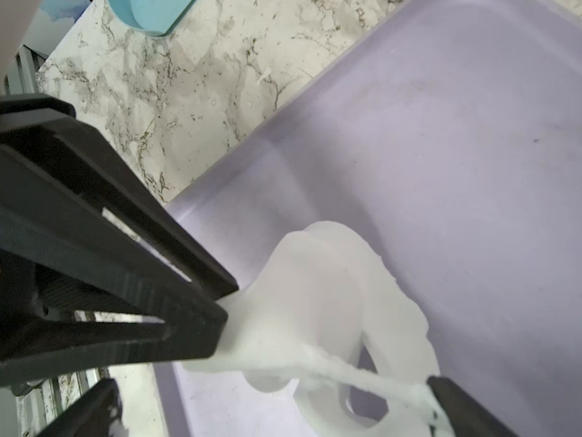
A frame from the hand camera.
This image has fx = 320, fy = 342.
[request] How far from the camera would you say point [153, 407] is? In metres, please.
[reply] 0.202 metres
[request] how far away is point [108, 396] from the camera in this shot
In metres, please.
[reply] 0.087 metres
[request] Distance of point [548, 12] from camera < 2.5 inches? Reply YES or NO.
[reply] NO
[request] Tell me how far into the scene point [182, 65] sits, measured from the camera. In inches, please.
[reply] 10.5 inches
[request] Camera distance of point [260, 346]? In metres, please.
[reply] 0.091 metres
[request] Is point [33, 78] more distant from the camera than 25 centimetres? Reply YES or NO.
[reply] YES
